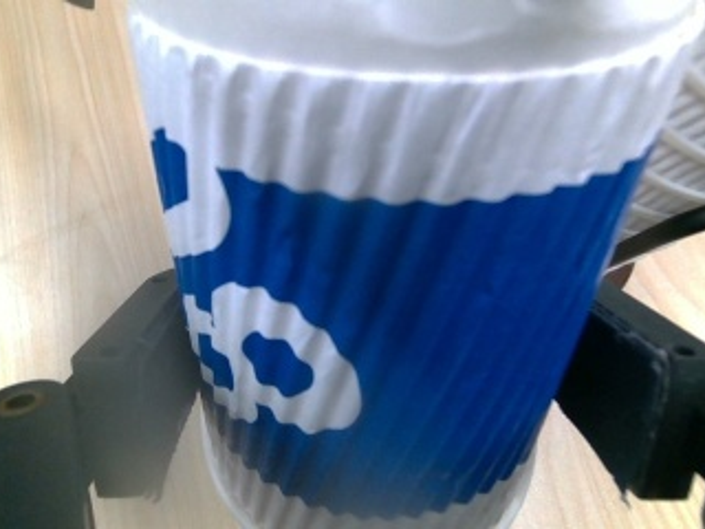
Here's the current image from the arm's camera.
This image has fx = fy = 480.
So how far away from us is pixel x=476, y=463 in this picture? Answer in a sentence.
The depth of pixel x=476, y=463 is 2.7 inches.
how far away is pixel x=543, y=247 from the camera in this shot
Answer in a sentence.
From where the picture was taken, pixel x=543, y=247 is about 2.0 inches away.
If you measured from the camera, would pixel x=23, y=477 or pixel x=53, y=40 be closer? Answer in a sentence.
Depth-wise, of pixel x=23, y=477 and pixel x=53, y=40, the nearer is pixel x=23, y=477.
What's the distance from my viewpoint to pixel x=93, y=369? Answer in a sentence.
Pixel x=93, y=369 appears at a camera distance of 2.4 inches.
Say how far pixel x=93, y=369 is from pixel x=53, y=40. Answer in a sentence.
The distance of pixel x=93, y=369 from pixel x=53, y=40 is about 11.5 inches.
How far is pixel x=67, y=139 from where the picture was taken? Answer in a sentence.
The distance from the camera to pixel x=67, y=139 comes out to 10.0 inches.
